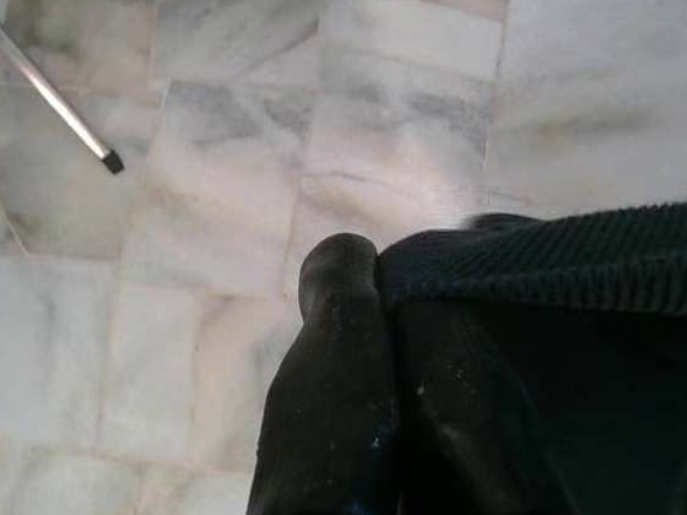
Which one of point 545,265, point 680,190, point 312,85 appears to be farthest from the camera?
point 312,85

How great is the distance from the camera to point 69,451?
2.353ft

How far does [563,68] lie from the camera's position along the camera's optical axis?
29.58 inches

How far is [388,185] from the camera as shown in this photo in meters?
0.743

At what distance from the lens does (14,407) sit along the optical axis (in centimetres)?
74.4

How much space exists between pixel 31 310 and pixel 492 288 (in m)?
0.878

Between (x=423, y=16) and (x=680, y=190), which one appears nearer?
(x=680, y=190)

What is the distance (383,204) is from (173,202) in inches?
13.17

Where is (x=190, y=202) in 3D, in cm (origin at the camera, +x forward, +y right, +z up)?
(77.7, -24.3, 8.6)

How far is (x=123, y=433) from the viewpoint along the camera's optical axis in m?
0.711

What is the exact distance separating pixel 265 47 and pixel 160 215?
13.25 inches

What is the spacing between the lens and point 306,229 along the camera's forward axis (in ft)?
2.437

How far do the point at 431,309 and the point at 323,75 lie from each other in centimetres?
79.5

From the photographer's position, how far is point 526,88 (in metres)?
0.751

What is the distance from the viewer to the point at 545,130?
73.2cm

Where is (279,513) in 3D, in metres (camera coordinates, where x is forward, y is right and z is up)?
(0.082, -0.011, -0.043)

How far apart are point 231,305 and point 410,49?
0.500m

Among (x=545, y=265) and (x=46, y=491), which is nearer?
(x=545, y=265)

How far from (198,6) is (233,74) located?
16.4cm

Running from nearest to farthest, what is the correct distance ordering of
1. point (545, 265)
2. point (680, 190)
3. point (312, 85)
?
point (545, 265) < point (680, 190) < point (312, 85)

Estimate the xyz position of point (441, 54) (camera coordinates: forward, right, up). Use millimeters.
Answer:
(784, 158, 328)

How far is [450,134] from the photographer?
29.50 inches

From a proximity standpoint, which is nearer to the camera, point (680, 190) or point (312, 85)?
point (680, 190)
